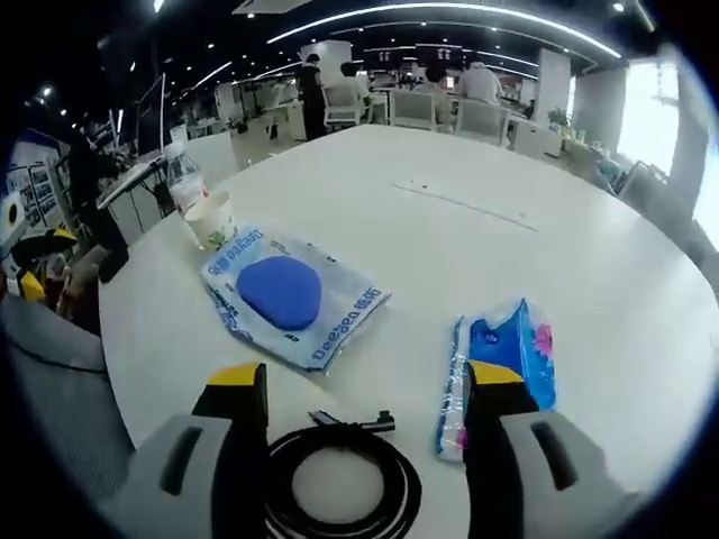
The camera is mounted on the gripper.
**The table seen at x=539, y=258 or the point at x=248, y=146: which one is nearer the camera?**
The closer one is the table seen at x=539, y=258.

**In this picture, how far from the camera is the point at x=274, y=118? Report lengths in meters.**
About 3.887 meters from the camera.

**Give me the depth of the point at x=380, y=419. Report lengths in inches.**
The camera is 5.6 inches from the point at x=380, y=419.

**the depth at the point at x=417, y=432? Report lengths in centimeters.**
Close to 14.3 centimeters.

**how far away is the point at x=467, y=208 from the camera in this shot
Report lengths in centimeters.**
The camera is 37.4 centimeters from the point at x=467, y=208.

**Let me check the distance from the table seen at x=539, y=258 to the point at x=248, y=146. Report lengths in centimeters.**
About 493.5 centimeters.

